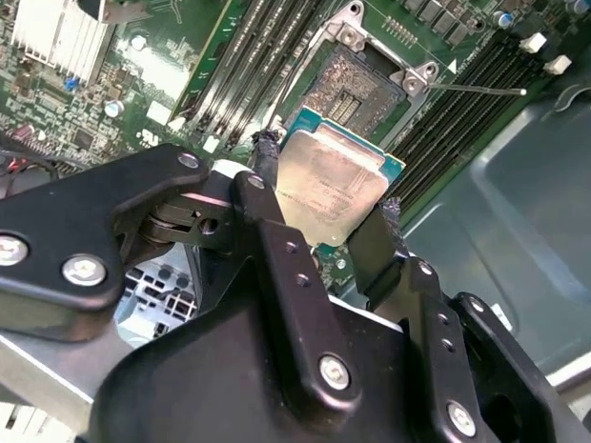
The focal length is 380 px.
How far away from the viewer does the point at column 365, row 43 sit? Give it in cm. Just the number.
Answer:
21.1
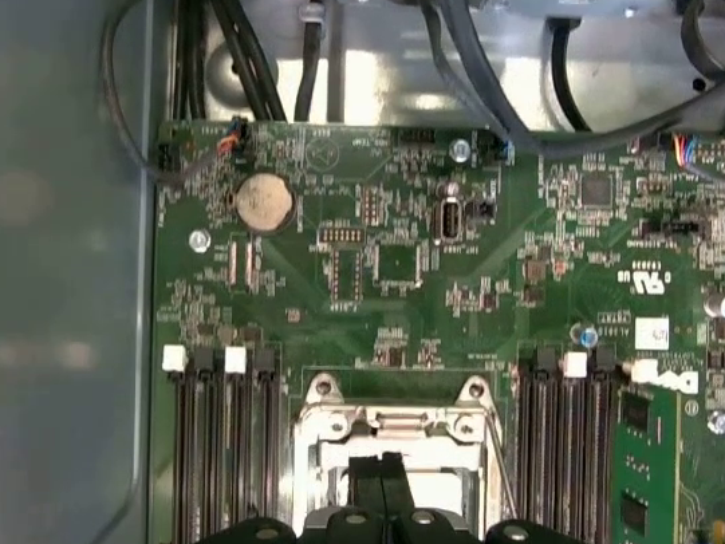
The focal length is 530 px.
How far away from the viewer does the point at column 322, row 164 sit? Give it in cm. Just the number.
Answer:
19.4
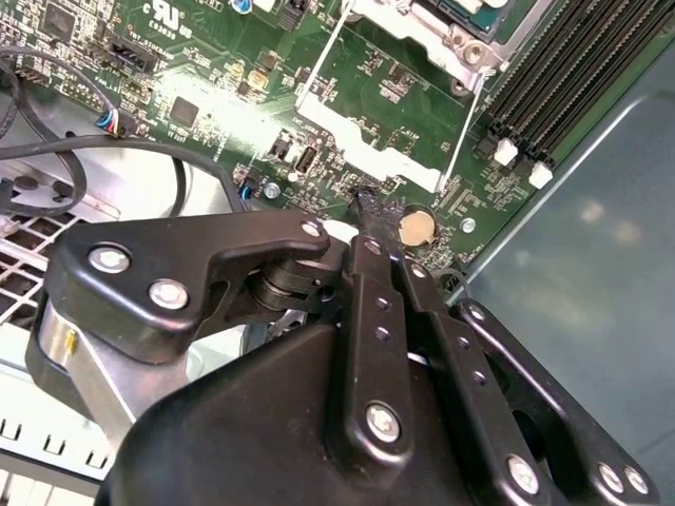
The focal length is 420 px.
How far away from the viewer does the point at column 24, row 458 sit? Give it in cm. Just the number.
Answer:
18.8
